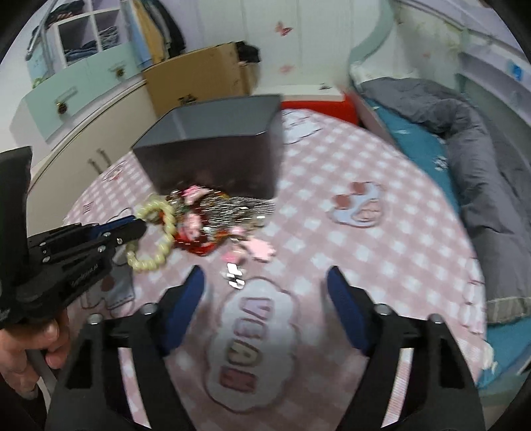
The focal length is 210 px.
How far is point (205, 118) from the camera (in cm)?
17.8
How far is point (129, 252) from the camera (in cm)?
16.0
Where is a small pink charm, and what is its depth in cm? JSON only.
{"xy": [261, 250], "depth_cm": 15.4}
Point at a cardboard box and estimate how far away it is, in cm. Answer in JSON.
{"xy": [207, 74], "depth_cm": 77.5}
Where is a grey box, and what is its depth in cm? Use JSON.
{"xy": [224, 144], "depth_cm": 14.9}
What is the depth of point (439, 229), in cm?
14.2
